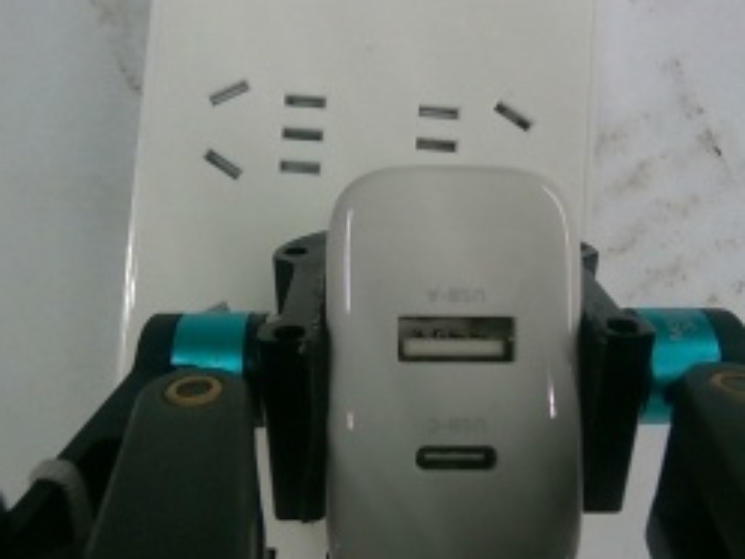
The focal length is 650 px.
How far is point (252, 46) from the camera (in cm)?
12.2
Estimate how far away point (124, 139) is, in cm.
14.9
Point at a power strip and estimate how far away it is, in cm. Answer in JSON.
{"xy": [339, 70], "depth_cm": 12.2}
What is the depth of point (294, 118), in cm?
12.2
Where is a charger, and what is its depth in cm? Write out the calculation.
Location: (453, 249)
Endpoints: (330, 387), (575, 387)
Apparent size = 575 - 330 = 245 px
Actual size: about 3.3 cm
Depth = focal length * actual size / apparent size = 650 * 3.3 / 245 = 8.8 cm
